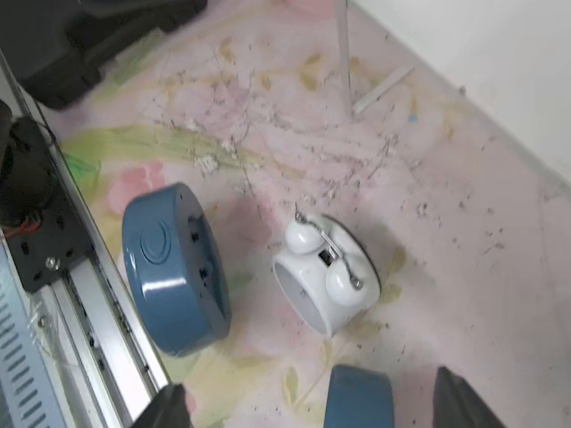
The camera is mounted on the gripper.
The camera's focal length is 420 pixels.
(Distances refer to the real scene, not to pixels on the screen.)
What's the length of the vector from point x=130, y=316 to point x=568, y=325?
15.1 inches.
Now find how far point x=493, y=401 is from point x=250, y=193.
10.6 inches.
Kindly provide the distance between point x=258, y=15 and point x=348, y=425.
17.1 inches.
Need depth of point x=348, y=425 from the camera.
9.7 inches.
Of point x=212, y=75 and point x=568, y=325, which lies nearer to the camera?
Point x=568, y=325.
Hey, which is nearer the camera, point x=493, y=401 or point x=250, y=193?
Point x=493, y=401.
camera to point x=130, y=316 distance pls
16.4 inches.
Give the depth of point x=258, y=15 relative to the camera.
20.0 inches.
